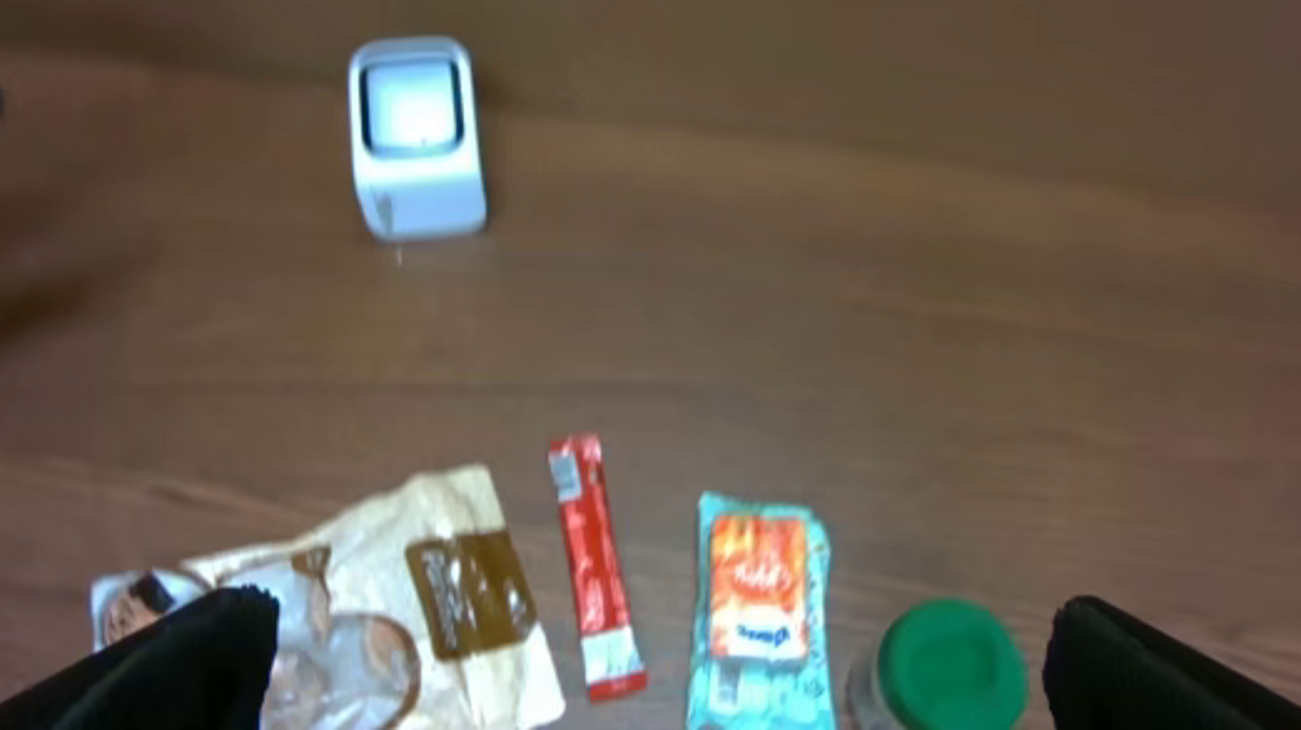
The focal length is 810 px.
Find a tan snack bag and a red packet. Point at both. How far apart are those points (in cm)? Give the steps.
Tan snack bag: pixel (412, 666), depth ~ 42.4 cm
Red packet: pixel (611, 663), depth ~ 44.5 cm
Offset across the image ~ 10.4 cm
Depth offset = 44.5 - 42.4 = 2.1 cm
Distance = sqrt(offset across the image**2 + depth offset**2) = sqrt(10.4**2 + 2.1**2) = 10.6 cm
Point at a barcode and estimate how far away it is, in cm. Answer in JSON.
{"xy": [562, 462], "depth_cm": 51.2}
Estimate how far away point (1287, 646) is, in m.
0.465
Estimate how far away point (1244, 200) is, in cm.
66.3
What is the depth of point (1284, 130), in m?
0.604
